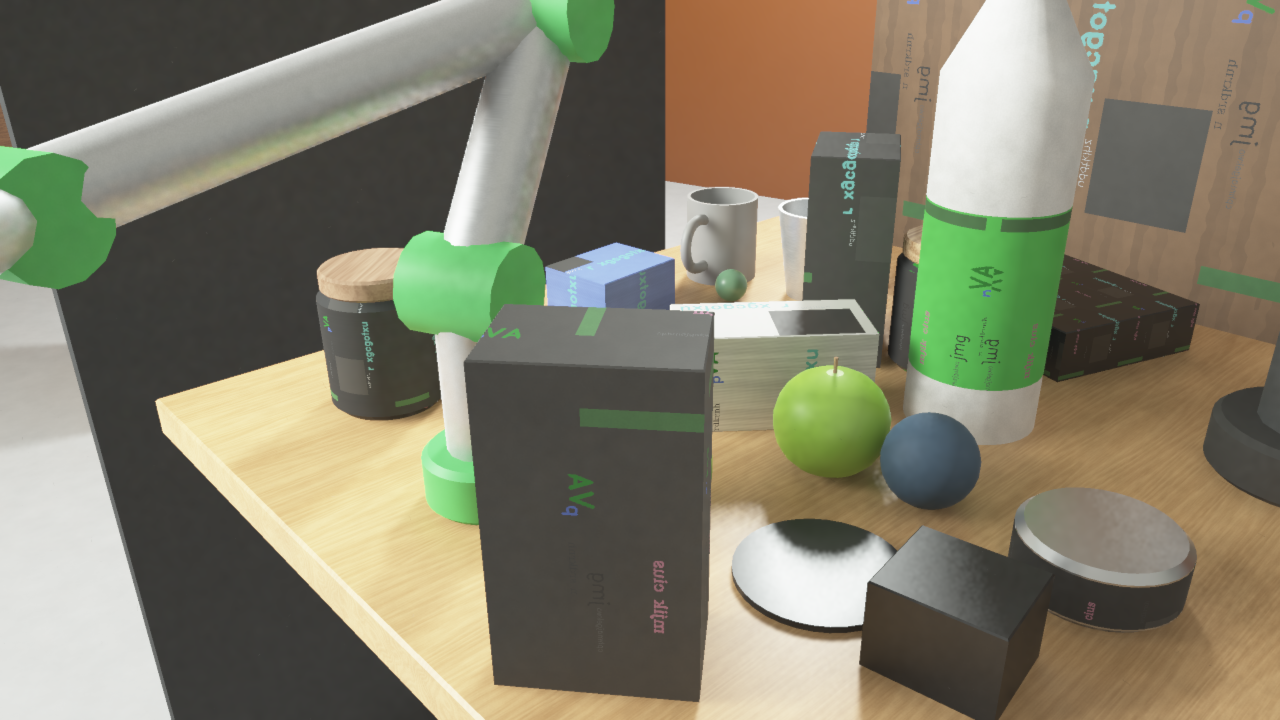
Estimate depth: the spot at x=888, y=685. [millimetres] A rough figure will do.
The spot at x=888, y=685 sits about 444 millimeters away.
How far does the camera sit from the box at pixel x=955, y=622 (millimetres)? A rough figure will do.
The depth is 413 millimeters.
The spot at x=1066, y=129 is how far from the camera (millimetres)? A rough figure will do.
It's 563 millimeters away.
